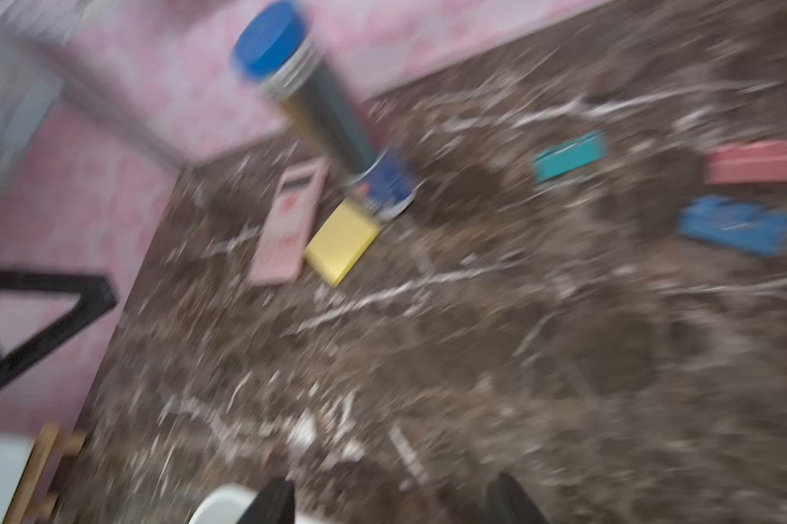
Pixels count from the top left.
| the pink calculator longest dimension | 16.8 cm |
